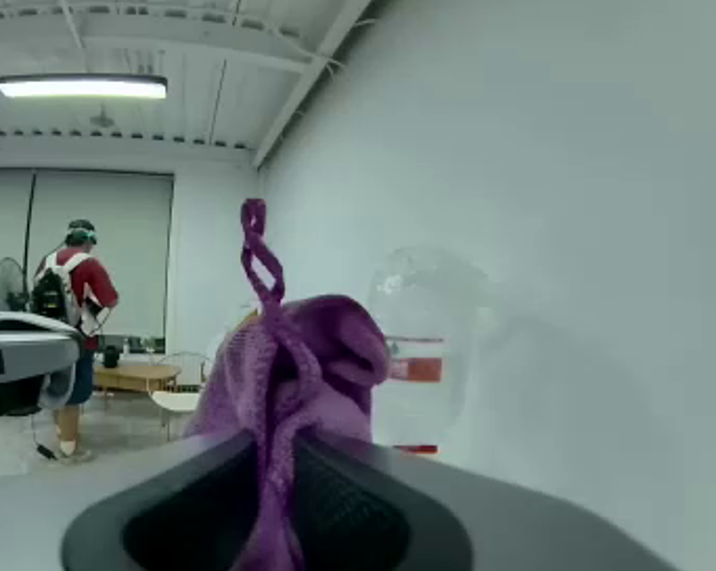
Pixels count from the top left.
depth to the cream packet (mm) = Cream packet not visible
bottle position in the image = (423,337)
